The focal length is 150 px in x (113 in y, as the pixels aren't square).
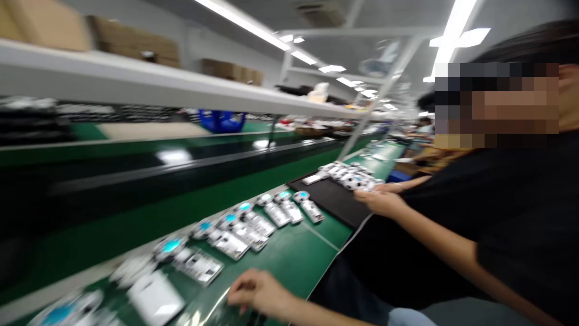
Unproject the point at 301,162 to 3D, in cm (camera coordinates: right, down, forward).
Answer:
(11.2, -0.8, 135.5)

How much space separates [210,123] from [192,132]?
0.169 meters

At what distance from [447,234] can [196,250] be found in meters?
0.555

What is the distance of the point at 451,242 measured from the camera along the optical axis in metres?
0.247

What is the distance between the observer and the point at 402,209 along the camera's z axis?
347 mm

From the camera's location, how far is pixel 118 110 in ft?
7.158

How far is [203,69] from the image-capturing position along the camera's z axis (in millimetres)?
2578

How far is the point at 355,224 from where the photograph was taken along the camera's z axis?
0.585 m

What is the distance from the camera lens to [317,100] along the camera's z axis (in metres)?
0.773

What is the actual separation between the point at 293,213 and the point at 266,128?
1.190 metres

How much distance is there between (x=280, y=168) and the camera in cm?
112.2

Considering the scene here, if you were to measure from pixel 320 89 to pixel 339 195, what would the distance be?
71.5cm

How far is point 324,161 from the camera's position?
1558mm

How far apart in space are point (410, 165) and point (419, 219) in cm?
208.8

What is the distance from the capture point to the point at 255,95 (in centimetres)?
39.2

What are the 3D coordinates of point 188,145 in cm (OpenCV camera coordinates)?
(-76.6, -17.8, 114.1)

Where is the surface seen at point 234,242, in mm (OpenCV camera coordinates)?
(-151, 287, 410)
